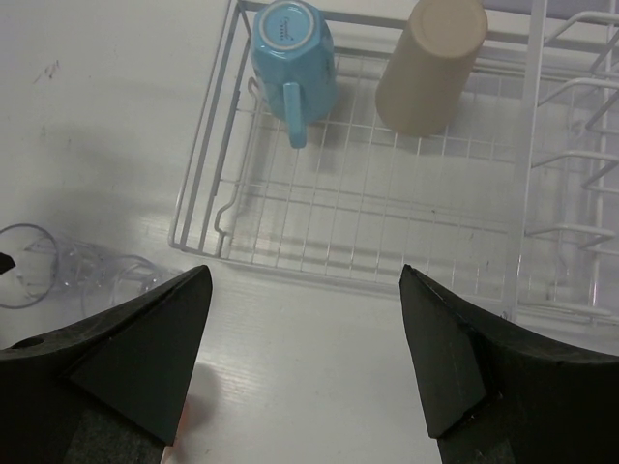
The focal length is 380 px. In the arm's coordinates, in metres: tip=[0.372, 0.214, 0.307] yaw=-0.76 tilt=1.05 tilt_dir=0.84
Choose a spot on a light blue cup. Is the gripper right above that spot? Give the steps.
Light blue cup: pixel (293, 63)
Spot straight below the gripper: (328, 289)
Gap right in the image: about -0.025 m
Gap up in the image: about 0.187 m
Image right, in the arm's axes = (cos(yaw), sin(yaw)) = (cos(-0.76), sin(-0.76)) = (0.725, -0.689)
Image up, in the arm's axes = (-sin(yaw), cos(yaw)) = (0.689, 0.725)
Move = gap right * image right + gap up * image up = -0.025 * (0.725, -0.689) + 0.187 * (0.689, 0.725) = (0.111, 0.153) m
Target = tip + move = (0.372, 0.214) + (0.111, 0.153) = (0.483, 0.367) m
Length of the move = sqrt(0.111^2 + 0.153^2) = 0.189 m
Lined up (within 0.02 m)? 0.189 >= 0.02, so no
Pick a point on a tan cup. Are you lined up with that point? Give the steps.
Tan cup: pixel (422, 82)
Spot straight below the gripper: (328, 289)
Gap right in the image: about 0.085 m
Gap up in the image: about 0.173 m
Image right, in the arm's axes = (cos(yaw), sin(yaw)) = (cos(-0.76), sin(-0.76)) = (0.725, -0.689)
Image up, in the arm's axes = (-sin(yaw), cos(yaw)) = (0.689, 0.725)
Move = gap right * image right + gap up * image up = 0.085 * (0.725, -0.689) + 0.173 * (0.689, 0.725) = (0.181, 0.067) m
Target = tip + move = (0.372, 0.214) + (0.181, 0.067) = (0.553, 0.281) m
Length of the move = sqrt(0.181^2 + 0.067^2) = 0.193 m
Lined up (within 0.02 m)? 0.193 >= 0.02, so no
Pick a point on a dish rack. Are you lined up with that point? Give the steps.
Dish rack: pixel (499, 203)
Spot straight below the gripper: (328, 289)
Gap right in the image: about 0.202 m
Gap up in the image: about 0.101 m
Image right, in the arm's axes = (cos(yaw), sin(yaw)) = (cos(-0.76), sin(-0.76)) = (0.725, -0.689)
Image up, in the arm's axes = (-sin(yaw), cos(yaw)) = (0.689, 0.725)
Move = gap right * image right + gap up * image up = 0.202 * (0.725, -0.689) + 0.101 * (0.689, 0.725) = (0.216, -0.066) m
Target = tip + move = (0.372, 0.214) + (0.216, -0.066) = (0.588, 0.148) m
Length of the move = sqrt(0.216^2 + (-0.066)^2) = 0.226 m
Lined up (within 0.02 m)? 0.226 >= 0.02, so no
